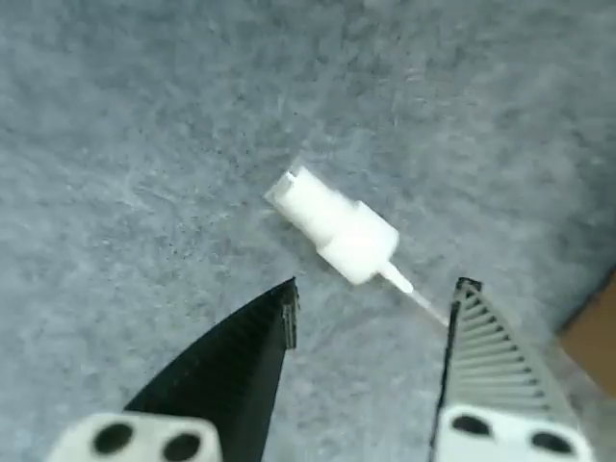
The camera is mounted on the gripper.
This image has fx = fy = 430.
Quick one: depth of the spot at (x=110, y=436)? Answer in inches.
~2.9 in
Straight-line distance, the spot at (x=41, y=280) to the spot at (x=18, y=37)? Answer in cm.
~8.1 cm
